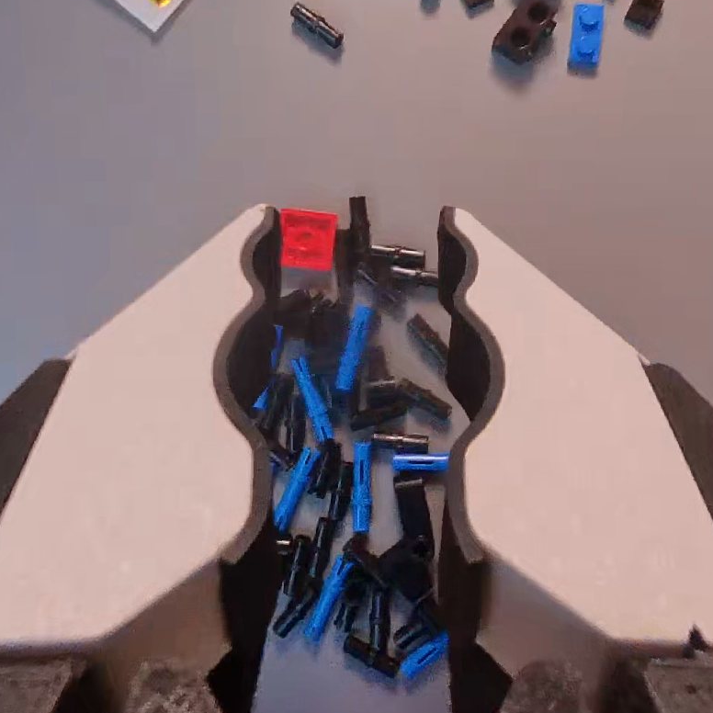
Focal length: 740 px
Query: What depth would a depth sensor at the camera report for the spot at (x=650, y=378)?
A: 5 centimetres B: 9 centimetres
Result: B
Query: What depth would a depth sensor at the camera report for the spot at (x=94, y=268)?
A: 22 centimetres B: 38 centimetres C: 7 centimetres D: 12 centimetres
Result: A
Query: At what distance from the camera does the spot at (x=305, y=264) appear?
A: 21 centimetres B: 111 centimetres C: 36 centimetres D: 63 centimetres
Result: A
